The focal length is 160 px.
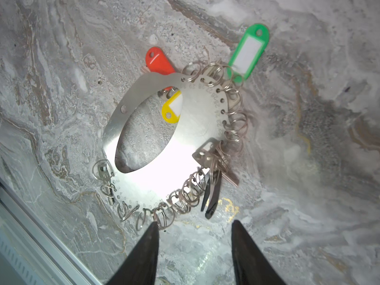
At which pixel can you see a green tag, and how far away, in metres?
(246, 53), 0.143 metres

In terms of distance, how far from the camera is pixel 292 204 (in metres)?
0.145

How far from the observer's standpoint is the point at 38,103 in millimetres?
246

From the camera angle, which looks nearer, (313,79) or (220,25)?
(313,79)

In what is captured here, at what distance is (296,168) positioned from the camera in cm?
14.1

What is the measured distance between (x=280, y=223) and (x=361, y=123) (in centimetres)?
10.4

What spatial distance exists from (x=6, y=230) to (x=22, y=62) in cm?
28.3

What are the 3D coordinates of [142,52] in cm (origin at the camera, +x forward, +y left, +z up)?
(18.0, 5.3, 9.6)

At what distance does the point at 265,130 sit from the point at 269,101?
0.98 inches

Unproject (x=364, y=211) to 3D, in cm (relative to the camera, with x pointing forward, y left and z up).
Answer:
(12.8, -14.3, -5.3)

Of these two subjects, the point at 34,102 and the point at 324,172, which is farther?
the point at 34,102

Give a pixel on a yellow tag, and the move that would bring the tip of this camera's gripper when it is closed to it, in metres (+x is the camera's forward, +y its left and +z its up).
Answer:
(171, 110), offset (0.071, 0.021, 0.079)

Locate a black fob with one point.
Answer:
[214,196]

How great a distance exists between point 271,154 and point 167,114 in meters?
0.110

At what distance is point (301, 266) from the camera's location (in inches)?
5.82

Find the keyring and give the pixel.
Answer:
(199, 117)

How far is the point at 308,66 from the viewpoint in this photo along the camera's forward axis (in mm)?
130

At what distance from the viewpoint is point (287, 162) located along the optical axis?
0.143 m

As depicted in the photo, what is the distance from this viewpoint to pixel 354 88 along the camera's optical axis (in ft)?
0.399

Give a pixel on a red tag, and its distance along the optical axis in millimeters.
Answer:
(159, 62), 171 millimeters

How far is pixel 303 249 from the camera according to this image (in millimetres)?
146

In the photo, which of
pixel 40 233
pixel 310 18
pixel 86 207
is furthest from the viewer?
pixel 40 233
